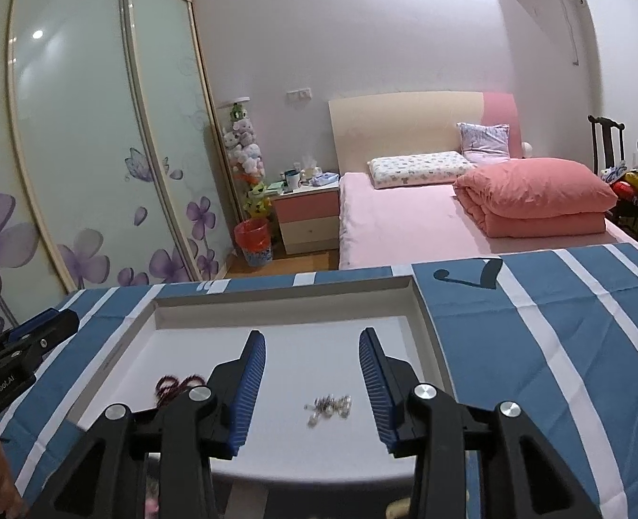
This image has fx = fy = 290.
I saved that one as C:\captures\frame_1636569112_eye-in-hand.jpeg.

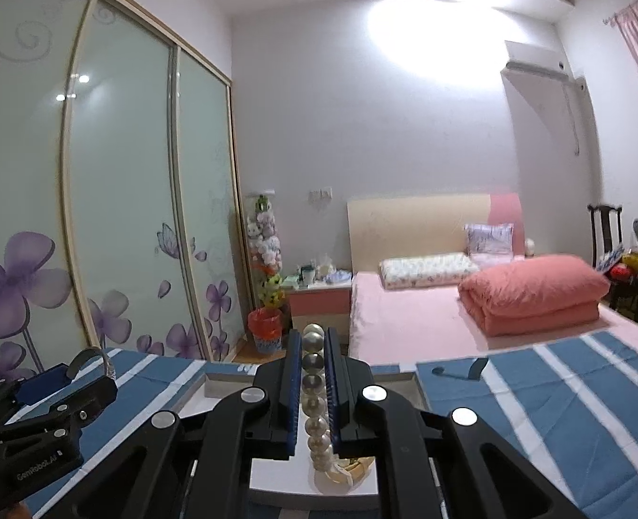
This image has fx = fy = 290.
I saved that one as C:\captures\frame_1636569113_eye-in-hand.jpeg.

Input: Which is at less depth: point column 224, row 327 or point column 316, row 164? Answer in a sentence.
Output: Point column 224, row 327 is nearer.
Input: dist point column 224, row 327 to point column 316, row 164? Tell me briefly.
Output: roughly 142.2 centimeters
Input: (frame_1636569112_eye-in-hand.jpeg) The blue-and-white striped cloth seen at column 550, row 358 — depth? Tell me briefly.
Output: Estimated at 19.3 centimeters.
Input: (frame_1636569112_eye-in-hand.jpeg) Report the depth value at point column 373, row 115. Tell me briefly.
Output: Somewhere near 186.2 centimeters.
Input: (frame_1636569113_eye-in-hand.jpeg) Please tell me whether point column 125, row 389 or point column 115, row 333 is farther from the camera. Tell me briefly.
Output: Point column 115, row 333, by depth.
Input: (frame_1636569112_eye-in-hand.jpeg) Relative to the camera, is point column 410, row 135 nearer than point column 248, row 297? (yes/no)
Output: no
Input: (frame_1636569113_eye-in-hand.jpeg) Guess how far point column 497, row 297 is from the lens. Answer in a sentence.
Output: It's 101.2 centimeters away.
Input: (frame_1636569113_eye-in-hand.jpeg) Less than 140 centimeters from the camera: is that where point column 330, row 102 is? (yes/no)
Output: no
